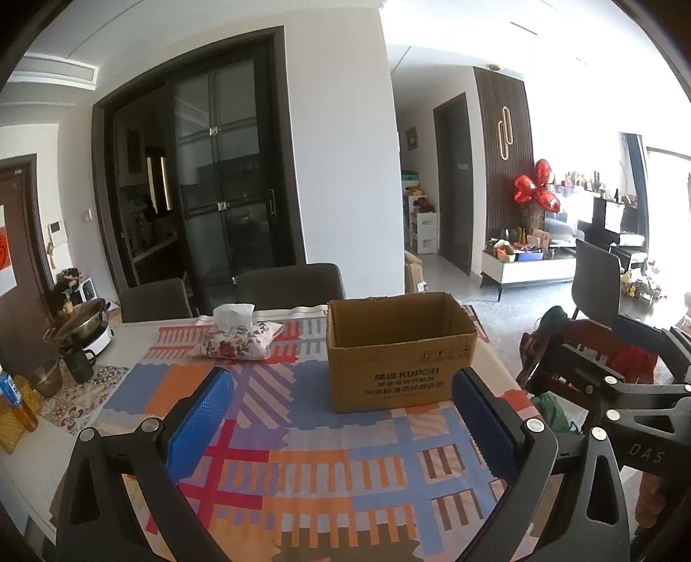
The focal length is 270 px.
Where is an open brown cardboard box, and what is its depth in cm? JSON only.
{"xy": [400, 350], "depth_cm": 36.5}
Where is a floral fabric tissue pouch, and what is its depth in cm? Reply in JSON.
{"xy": [238, 340], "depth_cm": 57.9}
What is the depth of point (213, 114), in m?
1.235
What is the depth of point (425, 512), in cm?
24.5
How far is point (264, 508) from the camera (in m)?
0.265
